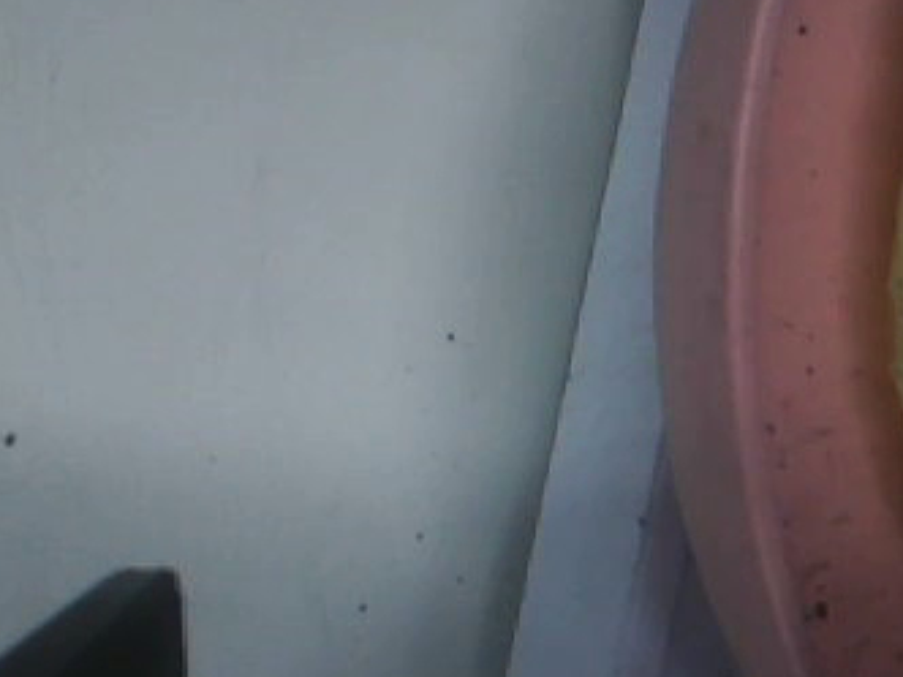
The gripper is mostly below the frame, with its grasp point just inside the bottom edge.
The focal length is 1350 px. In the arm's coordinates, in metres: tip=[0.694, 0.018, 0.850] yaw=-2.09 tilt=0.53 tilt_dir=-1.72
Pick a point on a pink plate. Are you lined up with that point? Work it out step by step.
Pink plate: at (849, 610)
Spot straight below the gripper: (259, 412)
Offset right in the picture: about 0.061 m
Offset up in the picture: about -0.020 m
Picture right, in the arm's axes = (cos(yaw), sin(yaw)) = (cos(-2.09), sin(-2.09)) = (-0.496, -0.868)
Picture up, in the arm's axes = (-sin(yaw), cos(yaw)) = (0.868, -0.496)
Move = offset right * picture right + offset up * picture up = 0.061 * (-0.496, -0.868) + (-0.020) * (0.868, -0.496) = (-0.048, -0.043) m
Target = tip + move = (0.694, 0.018) + (-0.048, -0.043) = (0.646, -0.025) m
Length of the move = sqrt((-0.048)^2 + (-0.043)^2) = 0.064 m
Lined up (within 0.02 m)? 0.064 >= 0.02, so no
